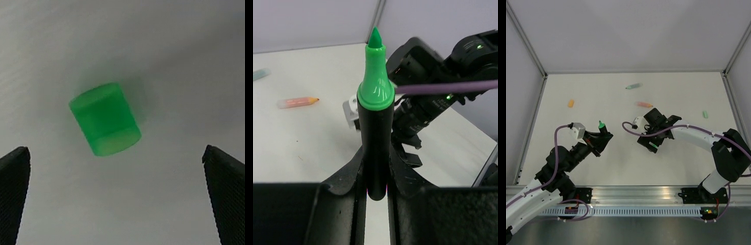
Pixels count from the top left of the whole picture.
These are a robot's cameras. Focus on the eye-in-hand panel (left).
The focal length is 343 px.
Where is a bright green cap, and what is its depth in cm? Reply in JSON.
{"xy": [104, 118], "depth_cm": 16.6}
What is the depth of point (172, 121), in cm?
18.1
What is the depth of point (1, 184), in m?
0.118
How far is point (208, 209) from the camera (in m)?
0.212
